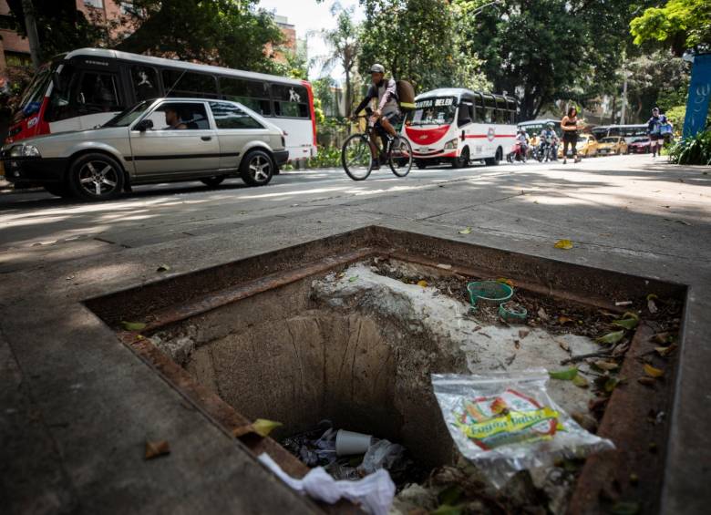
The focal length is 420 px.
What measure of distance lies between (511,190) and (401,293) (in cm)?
353

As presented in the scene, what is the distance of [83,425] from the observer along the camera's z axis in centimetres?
102

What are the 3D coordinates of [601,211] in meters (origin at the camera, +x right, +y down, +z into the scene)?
(2.21, -0.42, 3.75)

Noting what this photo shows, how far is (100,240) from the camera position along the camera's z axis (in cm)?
315

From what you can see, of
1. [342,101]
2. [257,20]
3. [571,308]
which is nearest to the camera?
[571,308]

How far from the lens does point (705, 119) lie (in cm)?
1386

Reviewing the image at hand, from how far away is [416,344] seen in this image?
2.14 metres

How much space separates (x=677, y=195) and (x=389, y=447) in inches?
183

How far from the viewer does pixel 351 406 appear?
2.65 meters

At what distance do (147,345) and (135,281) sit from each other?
572 millimetres

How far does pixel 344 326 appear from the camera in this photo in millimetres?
2436

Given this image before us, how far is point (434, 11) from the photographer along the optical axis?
56.1 feet

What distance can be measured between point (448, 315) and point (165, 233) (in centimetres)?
234

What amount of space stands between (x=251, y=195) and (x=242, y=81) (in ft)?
22.5

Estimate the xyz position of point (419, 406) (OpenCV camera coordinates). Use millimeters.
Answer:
(334, 771, 2166)

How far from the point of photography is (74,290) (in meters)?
1.91

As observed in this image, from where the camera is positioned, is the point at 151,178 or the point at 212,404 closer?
the point at 212,404

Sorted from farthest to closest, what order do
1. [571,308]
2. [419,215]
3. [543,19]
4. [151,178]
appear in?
1. [543,19]
2. [151,178]
3. [419,215]
4. [571,308]

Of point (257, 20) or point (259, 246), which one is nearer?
point (259, 246)

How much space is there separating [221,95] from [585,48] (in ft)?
73.6

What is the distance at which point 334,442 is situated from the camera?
262cm

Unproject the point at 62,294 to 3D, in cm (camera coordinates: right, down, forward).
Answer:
(-131, 17, 186)
